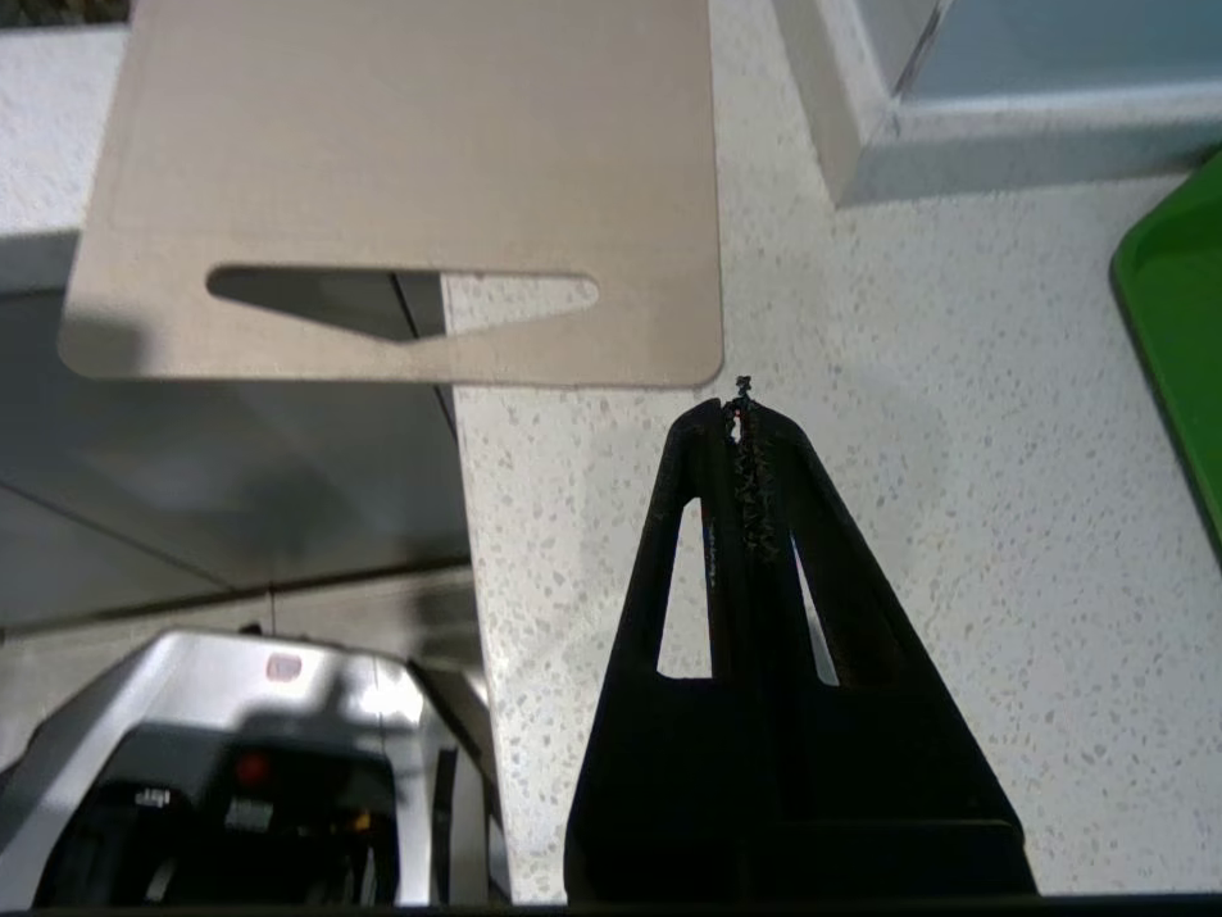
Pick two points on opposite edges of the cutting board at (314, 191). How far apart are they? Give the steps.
Actual size ≈ 24.8 cm
Edge pixels: (92, 191), (716, 191)
Apparent size = 716 − 92 = 624 px
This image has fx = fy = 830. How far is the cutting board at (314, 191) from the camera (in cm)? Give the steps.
Depth = focal length × actual size ÷ apparent size = 830 × 24.8 ÷ 624 = 33.0 cm
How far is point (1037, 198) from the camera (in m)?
0.37
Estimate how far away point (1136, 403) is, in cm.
33.5
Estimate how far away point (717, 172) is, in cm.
35.7
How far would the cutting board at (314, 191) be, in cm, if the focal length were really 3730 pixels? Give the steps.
Depth = focal length × actual size ÷ apparent size = 3730 × 24.8 ÷ 624 = 148.2 cm
